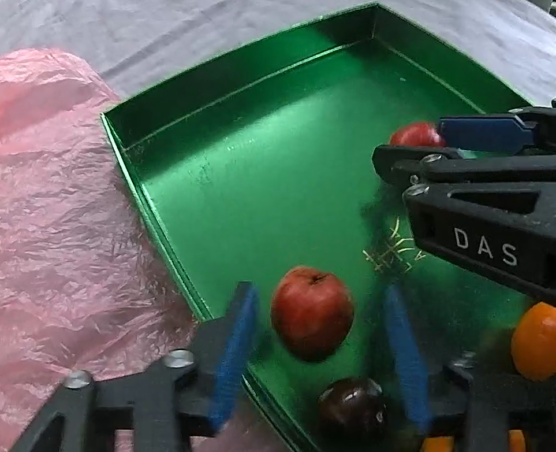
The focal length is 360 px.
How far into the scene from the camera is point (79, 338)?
0.14 meters

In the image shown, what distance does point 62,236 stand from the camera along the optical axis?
0.17 meters

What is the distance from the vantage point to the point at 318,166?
18.8 centimetres

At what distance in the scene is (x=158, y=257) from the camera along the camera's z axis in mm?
166

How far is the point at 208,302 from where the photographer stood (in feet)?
0.50

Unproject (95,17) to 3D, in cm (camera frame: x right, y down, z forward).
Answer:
(-21.8, -23.0, 31.6)

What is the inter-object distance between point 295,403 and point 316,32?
22.8 cm

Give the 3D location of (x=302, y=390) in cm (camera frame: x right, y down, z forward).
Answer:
(0.8, 6.6, 13.2)

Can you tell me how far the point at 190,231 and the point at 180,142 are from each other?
6.2cm

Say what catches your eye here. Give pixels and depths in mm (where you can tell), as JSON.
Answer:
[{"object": "red apple", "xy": [313, 311], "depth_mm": 125}, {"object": "pink plastic sheet", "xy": [0, 249]}, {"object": "green tray", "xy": [260, 133], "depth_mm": 203}, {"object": "dark plum", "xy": [352, 408], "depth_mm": 110}]

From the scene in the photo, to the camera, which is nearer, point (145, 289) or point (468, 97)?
point (145, 289)

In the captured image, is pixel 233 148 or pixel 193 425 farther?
pixel 233 148

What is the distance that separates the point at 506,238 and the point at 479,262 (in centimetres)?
1.1

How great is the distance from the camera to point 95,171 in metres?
0.19

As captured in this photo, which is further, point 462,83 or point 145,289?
point 462,83

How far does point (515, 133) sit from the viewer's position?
0.408ft

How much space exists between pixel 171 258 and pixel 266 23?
8.76 inches

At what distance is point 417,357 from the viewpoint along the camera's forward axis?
7.6cm
